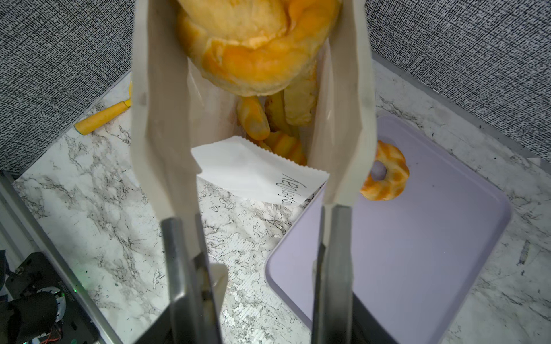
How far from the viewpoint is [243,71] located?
0.269 feet

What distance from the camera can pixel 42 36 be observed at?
1.201 ft

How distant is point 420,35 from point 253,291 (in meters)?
0.546

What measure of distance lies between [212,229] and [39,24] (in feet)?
1.570

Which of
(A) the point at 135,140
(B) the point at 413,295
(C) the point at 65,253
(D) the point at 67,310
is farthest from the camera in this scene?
(C) the point at 65,253

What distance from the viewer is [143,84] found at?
6.4 cm

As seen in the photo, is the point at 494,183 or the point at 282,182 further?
the point at 494,183

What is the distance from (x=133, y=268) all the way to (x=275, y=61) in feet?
1.414

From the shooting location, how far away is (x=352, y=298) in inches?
2.61

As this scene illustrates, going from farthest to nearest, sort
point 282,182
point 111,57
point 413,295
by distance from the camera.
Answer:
point 111,57 → point 413,295 → point 282,182

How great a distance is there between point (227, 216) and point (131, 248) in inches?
7.47

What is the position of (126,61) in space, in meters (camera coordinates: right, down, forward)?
(-0.369, -0.257, 0.506)

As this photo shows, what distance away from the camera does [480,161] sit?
0.360m

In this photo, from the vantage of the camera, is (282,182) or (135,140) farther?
(282,182)

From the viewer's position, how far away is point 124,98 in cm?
43.5

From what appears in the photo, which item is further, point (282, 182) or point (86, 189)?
point (86, 189)

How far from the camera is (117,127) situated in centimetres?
42.4

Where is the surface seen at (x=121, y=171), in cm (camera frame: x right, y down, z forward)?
(-30.3, 1.2, 40.0)

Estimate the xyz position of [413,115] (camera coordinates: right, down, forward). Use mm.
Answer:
(296, -94, 389)

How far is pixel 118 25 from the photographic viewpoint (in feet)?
1.474

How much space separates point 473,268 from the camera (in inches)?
12.50

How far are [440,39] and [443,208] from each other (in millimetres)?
291

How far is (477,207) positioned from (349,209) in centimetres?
43.9
